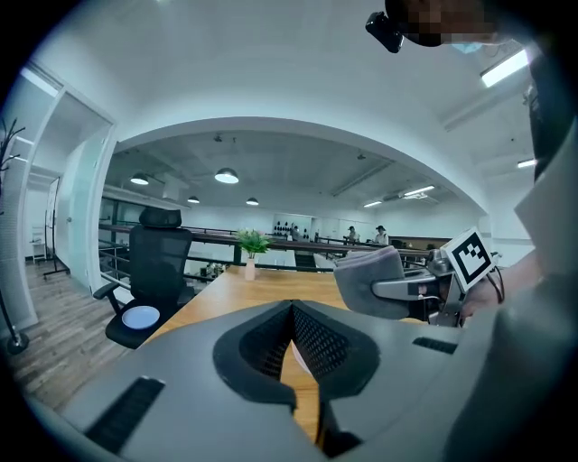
Less than 170 centimetres between the lens and point (365, 166)? Reply YES or NO.
Answer:
NO.
depth from camera for point (410, 180)
Report lengths in centimetres. Roughly is fine. Say it as you would aloud.
Answer:
Three hundred forty-seven centimetres.
How distant is point (410, 180) from point (395, 143) in centimetres? Roughly is fine. Say it as you would aloud.
Answer:
Three hundred sixty-three centimetres.
Quick check: how far is point (365, 148) from point (343, 276) in centimetres? Roughly is fine. Say it as you would aloud.
Answer:
One hundred seventy-eight centimetres.
Give me the depth of point (353, 135). Report lengths in centimetres. Roughly is fine. Say it as you would aloud.
Answer:
One hundred twenty centimetres.
From where the camera stands, is point (343, 276) or point (312, 144) closer?
Answer:
Point (343, 276).
What's the distance from my viewpoint to point (365, 148) in centimetres? Roughly is fine. Say it as you would aloud.
Answer:
One hundred thirty-five centimetres.
I want to know how far point (395, 143) is from the camera. Report lengths in centimetres. Roughly is fine. Say it as you would aloud.
Answer:
One hundred twenty-three centimetres.
